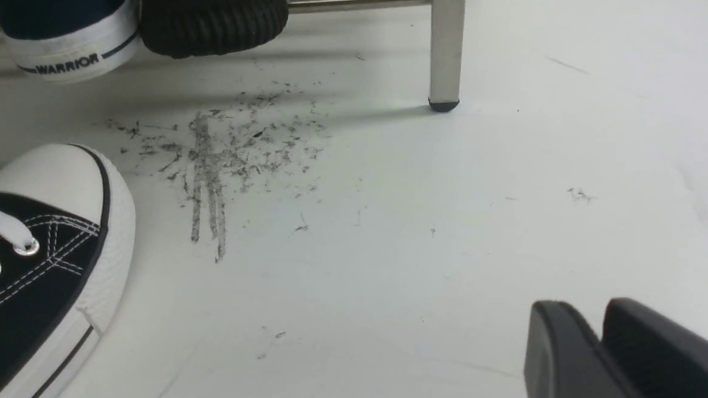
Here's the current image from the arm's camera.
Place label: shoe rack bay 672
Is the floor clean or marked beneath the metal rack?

Marked with dark scuffs

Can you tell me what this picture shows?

A pale floor with dark scuff marks, a black and white sneaker at the left, more footwear by a metal rack at the top, and dark gripper fingers at the lower right.

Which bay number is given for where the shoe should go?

Bay 672

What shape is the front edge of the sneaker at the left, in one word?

Rounded

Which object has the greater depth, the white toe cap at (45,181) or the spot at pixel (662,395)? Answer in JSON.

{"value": "white toe cap at (45,181)"}

